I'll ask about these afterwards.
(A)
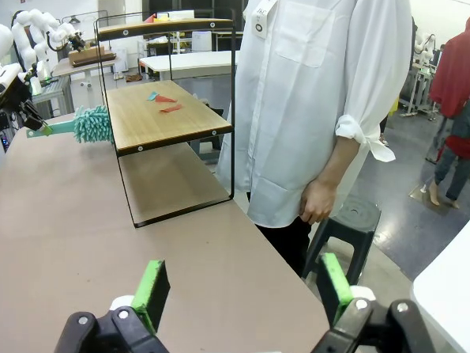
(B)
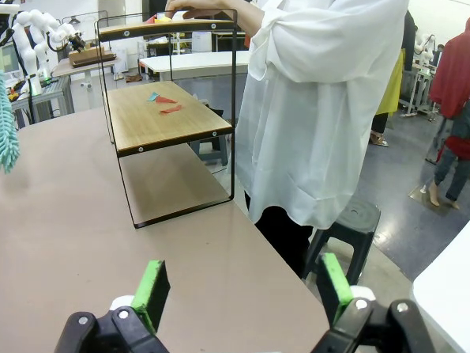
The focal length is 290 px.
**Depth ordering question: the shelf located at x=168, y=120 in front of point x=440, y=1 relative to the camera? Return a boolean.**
true

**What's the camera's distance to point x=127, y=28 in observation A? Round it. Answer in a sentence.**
The distance between the lens and point x=127, y=28 in observation A is 13in.

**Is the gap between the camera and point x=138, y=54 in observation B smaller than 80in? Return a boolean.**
false

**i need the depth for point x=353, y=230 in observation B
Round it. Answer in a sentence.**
The camera sees point x=353, y=230 in observation B at a depth of 46in.

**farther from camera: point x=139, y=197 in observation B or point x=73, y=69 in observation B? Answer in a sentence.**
Comparing how far point x=139, y=197 in observation B and point x=73, y=69 in observation B are from the camera, the farther is point x=73, y=69 in observation B.

